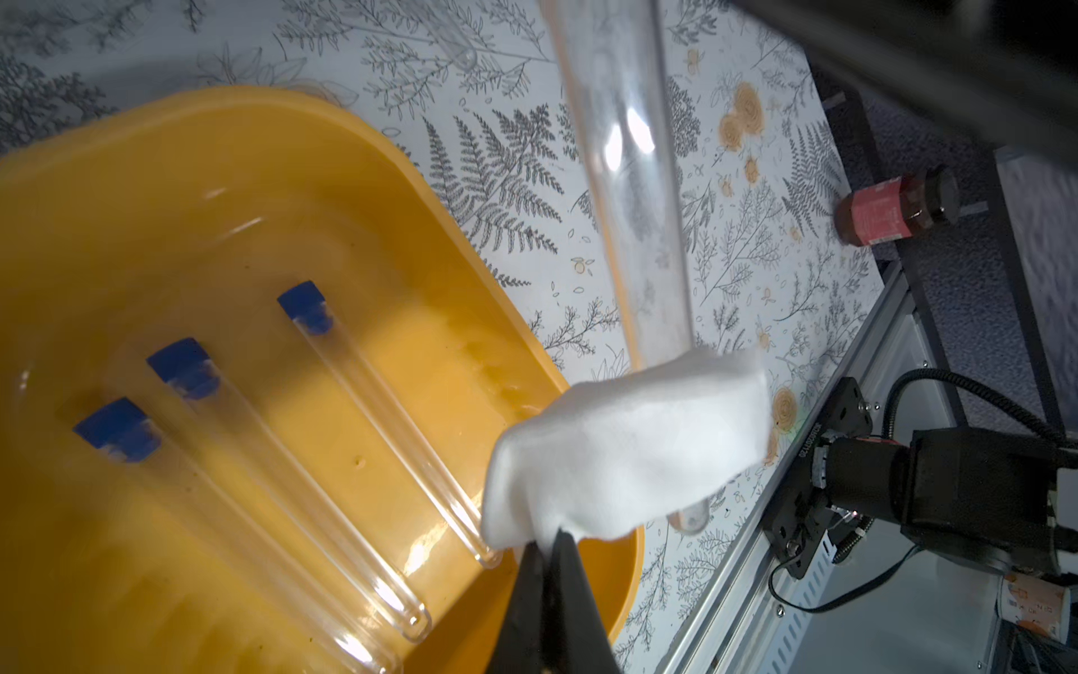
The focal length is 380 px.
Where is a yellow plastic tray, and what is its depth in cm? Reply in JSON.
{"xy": [222, 195], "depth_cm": 14.2}
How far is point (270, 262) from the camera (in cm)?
16.4
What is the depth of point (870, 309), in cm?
45.1
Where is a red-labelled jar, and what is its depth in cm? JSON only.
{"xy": [889, 212], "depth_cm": 37.5}
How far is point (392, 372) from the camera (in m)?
0.186
